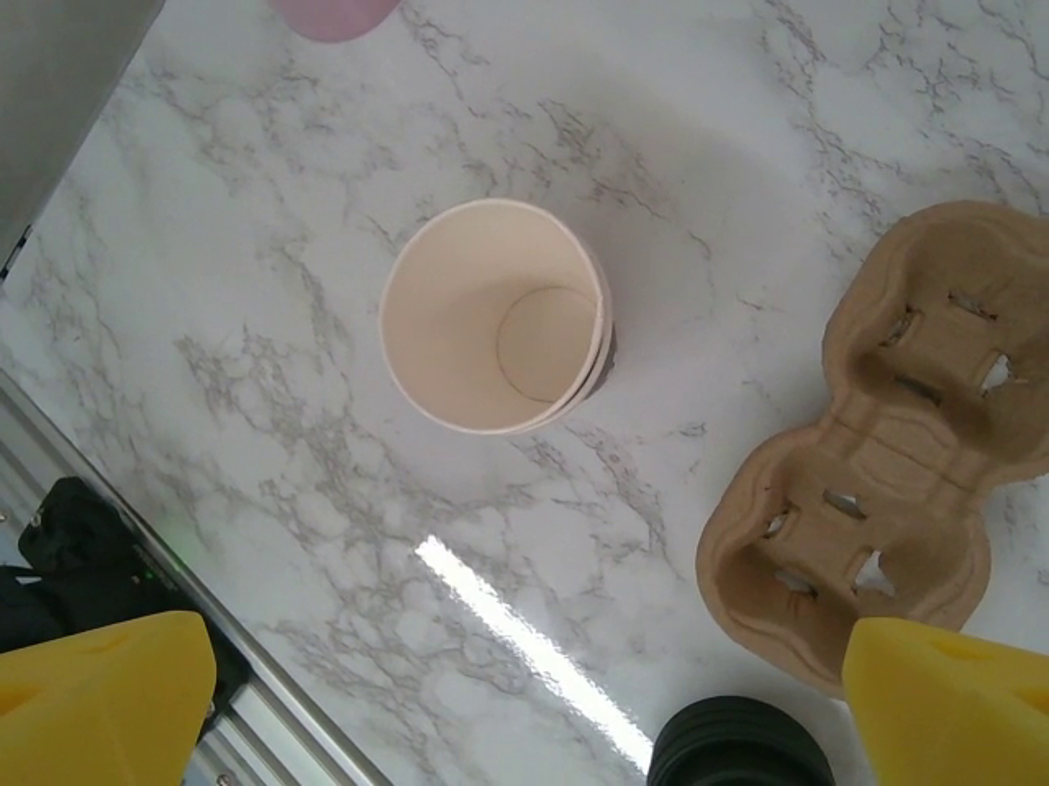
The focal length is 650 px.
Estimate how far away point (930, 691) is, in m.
0.07
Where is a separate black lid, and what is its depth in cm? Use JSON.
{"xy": [741, 745], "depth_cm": 28.8}
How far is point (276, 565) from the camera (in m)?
0.41
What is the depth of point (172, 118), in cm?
44.1
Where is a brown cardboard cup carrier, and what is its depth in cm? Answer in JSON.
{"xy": [894, 492], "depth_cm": 26.8}
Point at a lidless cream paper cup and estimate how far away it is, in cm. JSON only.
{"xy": [492, 315], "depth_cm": 33.5}
